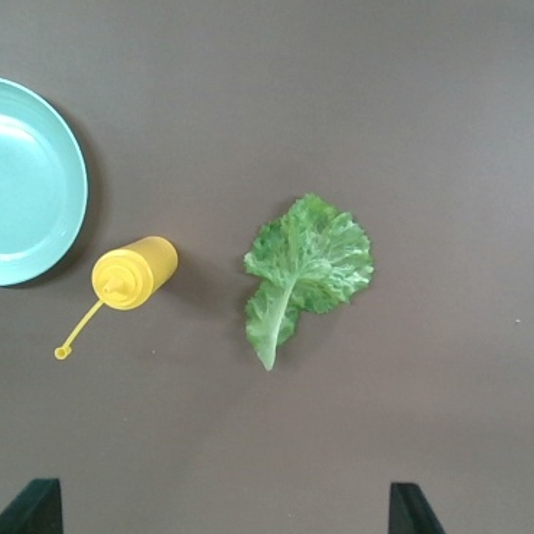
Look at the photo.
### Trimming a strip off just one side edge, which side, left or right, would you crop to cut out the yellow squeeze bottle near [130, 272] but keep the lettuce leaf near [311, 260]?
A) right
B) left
B)

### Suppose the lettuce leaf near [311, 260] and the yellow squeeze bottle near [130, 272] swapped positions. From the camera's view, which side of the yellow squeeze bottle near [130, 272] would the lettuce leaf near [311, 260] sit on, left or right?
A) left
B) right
A)

